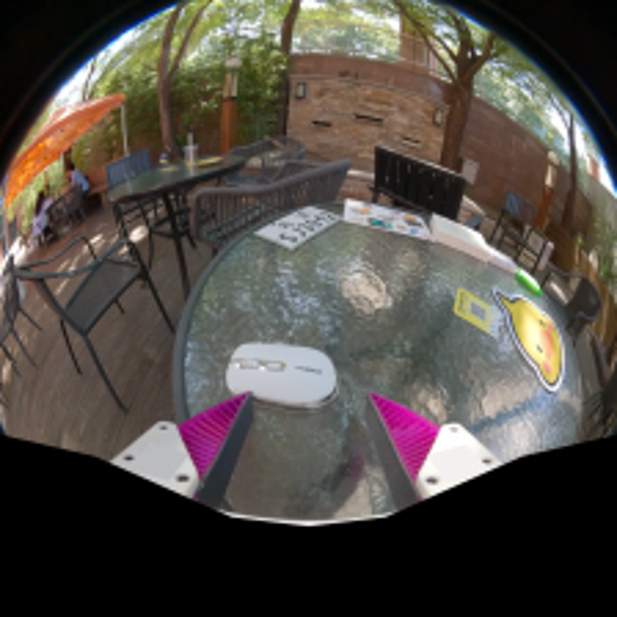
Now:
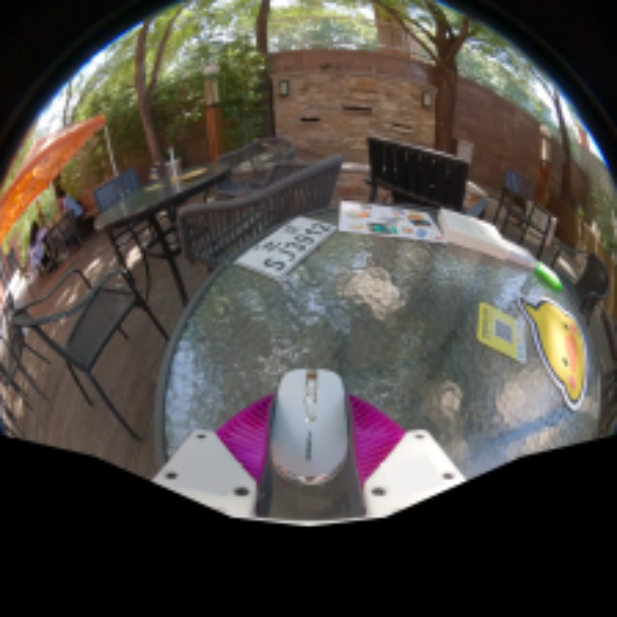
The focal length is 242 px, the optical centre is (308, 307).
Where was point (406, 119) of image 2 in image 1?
[415, 134]
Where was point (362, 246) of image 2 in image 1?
[361, 237]
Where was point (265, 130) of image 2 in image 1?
[277, 129]
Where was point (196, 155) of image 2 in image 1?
[207, 146]
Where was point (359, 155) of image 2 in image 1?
[365, 163]
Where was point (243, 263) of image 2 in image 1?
[261, 234]
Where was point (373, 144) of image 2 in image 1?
[379, 154]
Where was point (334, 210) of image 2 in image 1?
[340, 205]
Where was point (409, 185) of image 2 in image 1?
[408, 195]
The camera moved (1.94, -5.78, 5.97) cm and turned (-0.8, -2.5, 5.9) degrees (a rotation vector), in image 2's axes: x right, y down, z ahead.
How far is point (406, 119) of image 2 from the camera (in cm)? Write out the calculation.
In image 1: (415, 134)
Lens distortion: too large to triangulate
Estimated depth ≈ 266.1 cm
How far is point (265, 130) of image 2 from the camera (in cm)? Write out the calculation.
In image 1: (277, 129)
Lens distortion: too large to triangulate
Estimated depth ≈ 295.4 cm
